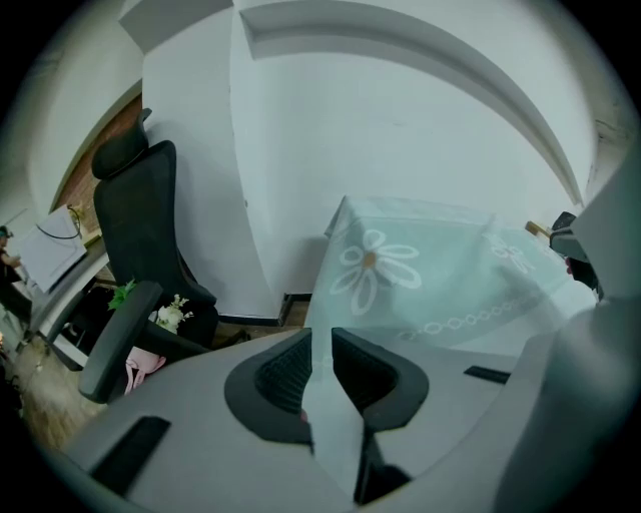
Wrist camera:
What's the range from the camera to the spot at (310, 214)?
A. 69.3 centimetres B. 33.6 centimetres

A

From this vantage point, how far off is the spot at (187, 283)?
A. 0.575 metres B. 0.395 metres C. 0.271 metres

B

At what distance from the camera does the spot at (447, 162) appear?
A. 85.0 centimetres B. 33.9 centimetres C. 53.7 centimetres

C

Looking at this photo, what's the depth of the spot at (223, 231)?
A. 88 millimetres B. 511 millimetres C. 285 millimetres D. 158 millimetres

B

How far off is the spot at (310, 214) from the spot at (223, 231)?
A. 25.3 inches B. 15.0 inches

B

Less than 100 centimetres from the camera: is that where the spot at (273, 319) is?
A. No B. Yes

B

